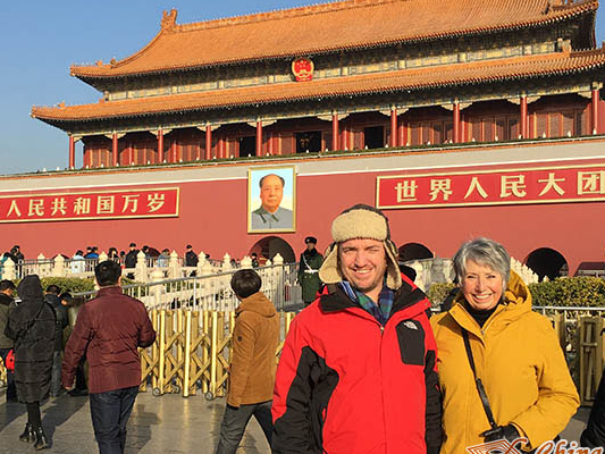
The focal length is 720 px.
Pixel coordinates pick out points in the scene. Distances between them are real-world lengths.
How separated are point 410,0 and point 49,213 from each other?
1626cm

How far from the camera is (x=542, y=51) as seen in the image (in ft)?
80.5

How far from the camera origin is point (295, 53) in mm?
26998

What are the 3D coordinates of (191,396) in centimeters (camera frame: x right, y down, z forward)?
(-132, 202, 855)

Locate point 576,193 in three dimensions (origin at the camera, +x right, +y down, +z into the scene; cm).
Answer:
(748, -92, 2012)

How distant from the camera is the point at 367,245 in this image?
9.05ft

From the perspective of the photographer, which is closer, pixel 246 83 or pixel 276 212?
pixel 276 212

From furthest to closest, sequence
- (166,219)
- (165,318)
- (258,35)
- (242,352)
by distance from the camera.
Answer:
1. (258,35)
2. (166,219)
3. (165,318)
4. (242,352)

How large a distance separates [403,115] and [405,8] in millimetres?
5188

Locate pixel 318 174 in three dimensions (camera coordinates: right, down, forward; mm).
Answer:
(507, -1707, 23378)

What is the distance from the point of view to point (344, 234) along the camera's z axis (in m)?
2.76

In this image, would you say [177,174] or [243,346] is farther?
[177,174]

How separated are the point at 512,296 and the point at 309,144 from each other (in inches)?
982

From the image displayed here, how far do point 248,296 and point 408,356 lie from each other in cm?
277

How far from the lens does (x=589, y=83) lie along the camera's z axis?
23.1 meters

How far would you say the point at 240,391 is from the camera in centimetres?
498

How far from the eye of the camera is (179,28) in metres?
32.7

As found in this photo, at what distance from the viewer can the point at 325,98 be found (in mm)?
25565

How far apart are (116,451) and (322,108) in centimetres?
2223

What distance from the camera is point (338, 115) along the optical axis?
85.2 ft

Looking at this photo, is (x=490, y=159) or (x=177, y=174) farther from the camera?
(x=177, y=174)

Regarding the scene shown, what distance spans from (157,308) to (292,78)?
1910 centimetres

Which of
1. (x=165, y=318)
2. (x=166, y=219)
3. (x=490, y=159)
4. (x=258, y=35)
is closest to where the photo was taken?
(x=165, y=318)
